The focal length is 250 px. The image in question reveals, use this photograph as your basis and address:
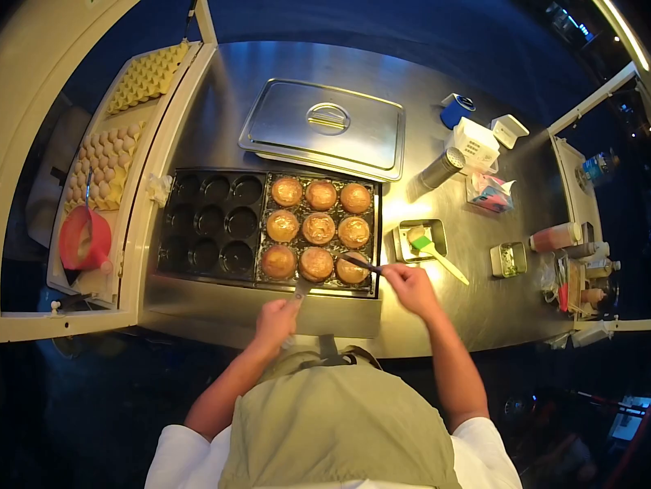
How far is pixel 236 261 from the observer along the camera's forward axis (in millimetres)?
588

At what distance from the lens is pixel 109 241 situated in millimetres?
474

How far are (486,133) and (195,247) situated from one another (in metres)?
0.907

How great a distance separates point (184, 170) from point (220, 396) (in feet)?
1.904

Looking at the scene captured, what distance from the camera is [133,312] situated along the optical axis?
0.506 meters

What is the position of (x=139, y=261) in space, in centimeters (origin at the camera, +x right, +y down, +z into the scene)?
(-50.5, 4.4, 54.4)

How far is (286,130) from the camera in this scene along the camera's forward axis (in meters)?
0.610

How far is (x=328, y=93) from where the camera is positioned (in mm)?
638

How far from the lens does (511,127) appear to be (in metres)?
0.689

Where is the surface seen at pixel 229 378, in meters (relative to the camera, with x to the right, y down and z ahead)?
(-0.169, 0.235, 0.373)

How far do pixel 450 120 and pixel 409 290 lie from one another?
62.5 cm

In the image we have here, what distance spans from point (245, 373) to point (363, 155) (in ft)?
1.860

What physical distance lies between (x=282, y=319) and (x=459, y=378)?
1.117 feet

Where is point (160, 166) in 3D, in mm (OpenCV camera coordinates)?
(-483, -232, 595)

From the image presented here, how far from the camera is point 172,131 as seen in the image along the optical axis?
62.0cm

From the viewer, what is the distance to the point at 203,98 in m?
0.744

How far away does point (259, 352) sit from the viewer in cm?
39.6
